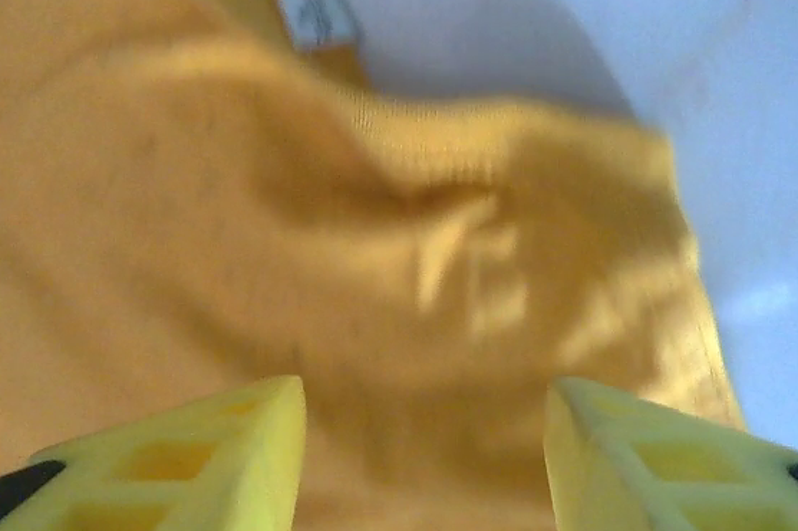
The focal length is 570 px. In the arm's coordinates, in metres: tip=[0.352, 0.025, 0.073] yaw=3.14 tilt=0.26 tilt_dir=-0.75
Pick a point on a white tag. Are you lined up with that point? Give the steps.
White tag: pixel (315, 13)
Spot straight below the gripper: (465, 275)
Gap right in the picture ≈ -0.037 m
Gap up in the picture ≈ 0.064 m
Picture right, in the arm's axes = (cos(yaw), sin(yaw)) = (cos(3.14), sin(3.14)) = (-1.000, 0.002)
Picture up, in the arm's axes = (-sin(yaw), cos(yaw)) = (-0.002, -1.000)
Move = gap right × picture right + gap up × picture up = -0.037 × (-1.000, 0.002) + 0.064 × (-0.002, -1.000) = (0.037, -0.064) m
Target = tip + move = (0.352, 0.025) + (0.037, -0.064) = (0.389, -0.039) m
Length of the move = √(0.037² + (-0.064)²) = 0.074 m
Lined up (within 0.02 m)? 0.074 ≥ 0.02, so no
